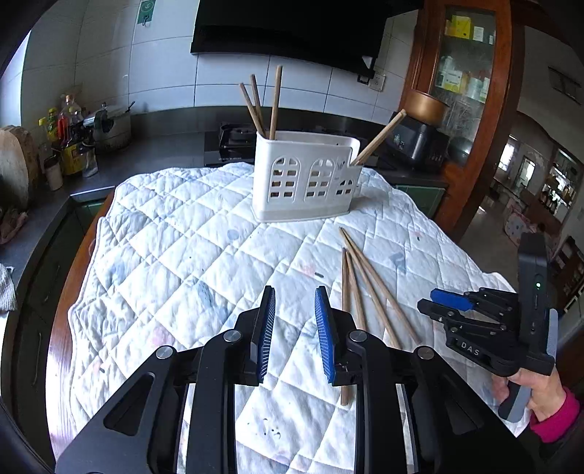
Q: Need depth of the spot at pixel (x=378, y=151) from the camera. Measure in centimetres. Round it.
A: 101
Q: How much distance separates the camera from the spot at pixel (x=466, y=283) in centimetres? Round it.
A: 33
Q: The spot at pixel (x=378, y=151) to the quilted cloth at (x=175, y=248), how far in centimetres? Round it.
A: 103
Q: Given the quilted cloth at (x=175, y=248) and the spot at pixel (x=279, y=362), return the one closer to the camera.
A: spot at pixel (x=279, y=362)
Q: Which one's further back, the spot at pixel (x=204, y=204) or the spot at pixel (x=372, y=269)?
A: spot at pixel (x=204, y=204)
